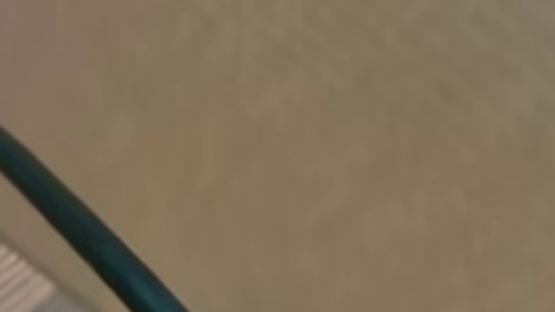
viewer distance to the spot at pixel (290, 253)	26.5 cm
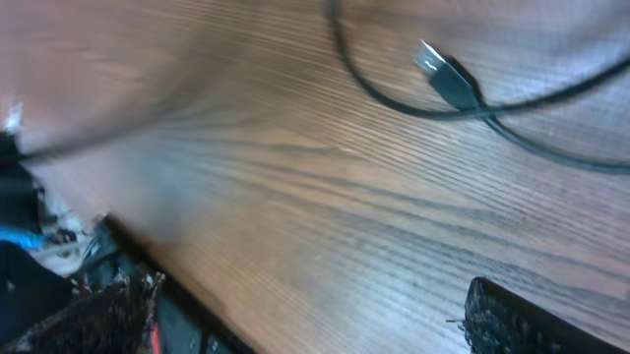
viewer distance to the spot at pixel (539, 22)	14.6 cm
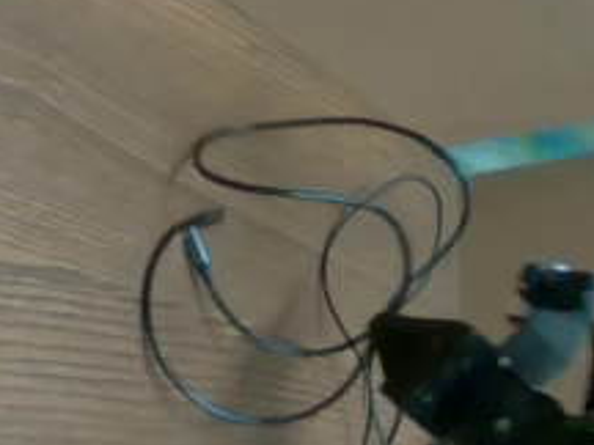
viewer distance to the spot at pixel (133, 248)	59.2 cm
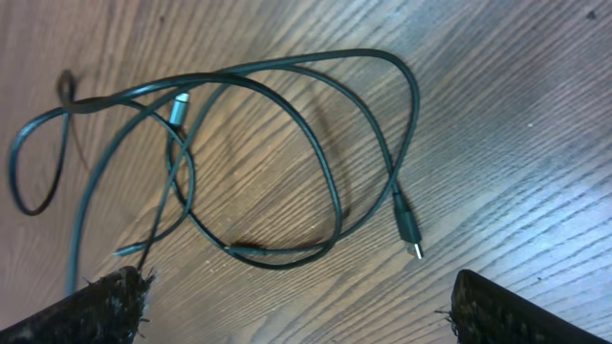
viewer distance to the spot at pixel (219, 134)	24.8 cm
